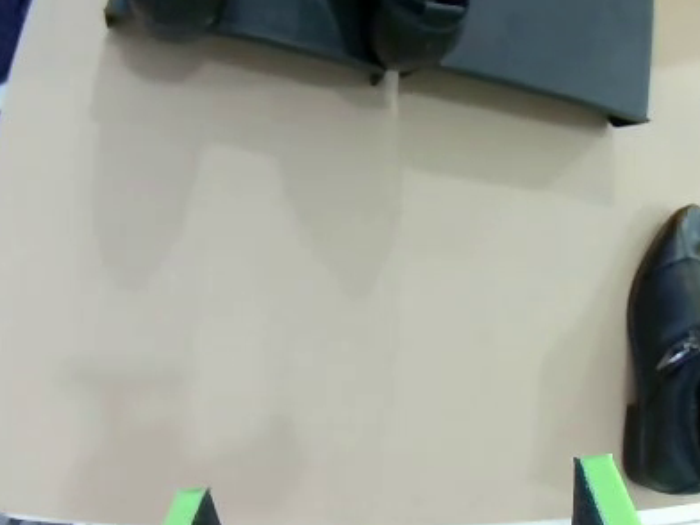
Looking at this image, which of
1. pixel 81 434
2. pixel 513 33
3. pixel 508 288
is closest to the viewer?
pixel 81 434

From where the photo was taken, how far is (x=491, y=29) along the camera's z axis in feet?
1.599

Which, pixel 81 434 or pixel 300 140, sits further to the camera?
pixel 300 140

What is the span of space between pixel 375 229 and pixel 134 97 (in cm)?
21.7

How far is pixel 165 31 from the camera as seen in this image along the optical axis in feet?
1.308

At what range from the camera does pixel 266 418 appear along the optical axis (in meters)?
0.457

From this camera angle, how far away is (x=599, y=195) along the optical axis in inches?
22.44

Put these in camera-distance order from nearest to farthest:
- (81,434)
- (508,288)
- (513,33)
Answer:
(81,434) → (513,33) → (508,288)

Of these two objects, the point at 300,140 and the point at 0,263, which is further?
the point at 300,140

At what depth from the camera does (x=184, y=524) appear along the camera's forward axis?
12.0 centimetres

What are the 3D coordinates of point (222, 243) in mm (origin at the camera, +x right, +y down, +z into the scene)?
(-95, -14, 474)

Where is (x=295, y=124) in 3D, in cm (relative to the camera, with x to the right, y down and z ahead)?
(-4.4, -11.0, 50.6)

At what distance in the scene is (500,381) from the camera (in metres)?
0.509

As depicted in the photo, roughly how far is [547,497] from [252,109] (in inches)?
15.69

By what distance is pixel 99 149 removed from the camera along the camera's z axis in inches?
18.19

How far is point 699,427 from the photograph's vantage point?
48.3 cm

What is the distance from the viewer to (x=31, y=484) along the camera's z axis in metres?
0.404

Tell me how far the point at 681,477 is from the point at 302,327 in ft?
1.108

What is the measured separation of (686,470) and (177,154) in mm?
481

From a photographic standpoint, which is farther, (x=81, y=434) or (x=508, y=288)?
(x=508, y=288)

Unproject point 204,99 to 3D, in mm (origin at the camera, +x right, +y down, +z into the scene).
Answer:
(-115, -129, 490)

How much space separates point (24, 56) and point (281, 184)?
0.238 m

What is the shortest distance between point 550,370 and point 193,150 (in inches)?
13.40
